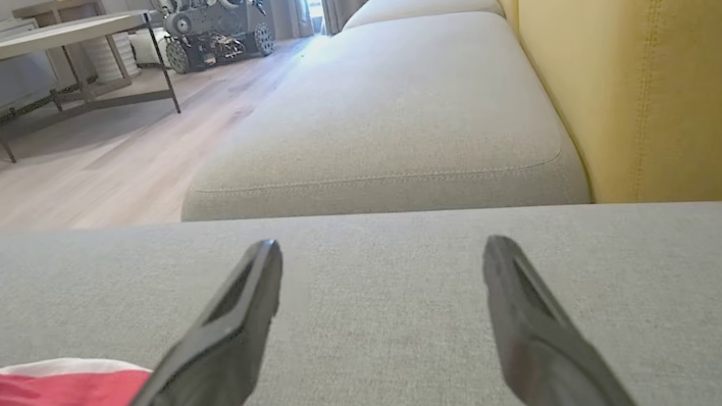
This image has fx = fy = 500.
<question>Give me the range from the camera to point (x=353, y=253). Answer in a sentence.</question>
<answer>I'd estimate 416 mm.</answer>
<question>Please report the distance between the lens and point (x=669, y=266). Tell me briefly.</question>
<answer>Close to 336 mm.</answer>
<question>How far back from the lens is point (x=290, y=376)? Answer in a sentence.</question>
<answer>That's 299 mm.</answer>
